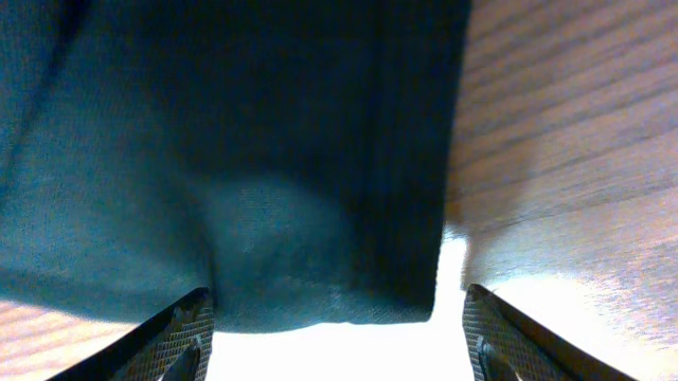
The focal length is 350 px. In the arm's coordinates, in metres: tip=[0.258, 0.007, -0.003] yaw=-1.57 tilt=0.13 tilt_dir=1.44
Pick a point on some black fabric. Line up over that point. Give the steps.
Black fabric: pixel (229, 160)
Going straight down, the gripper lands at: (340, 287)
Offset right in the picture ≈ -0.029 m
Offset up in the picture ≈ 0.040 m
Picture right, in the arm's axes = (cos(yaw), sin(yaw)) = (cos(-1.57), sin(-1.57)) = (0.001, -1.000)
Picture up, in the arm's axes = (-sin(yaw), cos(yaw)) = (1.000, 0.001)
Move = offset right × picture right + offset up × picture up = -0.029 × (0.001, -1.000) + 0.040 × (1.000, 0.001) = (0.040, 0.029) m
Target = tip + move = (0.258, 0.007) + (0.040, 0.029) = (0.298, 0.036) m
Distance to move = √(0.040² + 0.029²) = 0.049 m
Lined up already (within 0.02 m)? 0.049 ≥ 0.02, so no
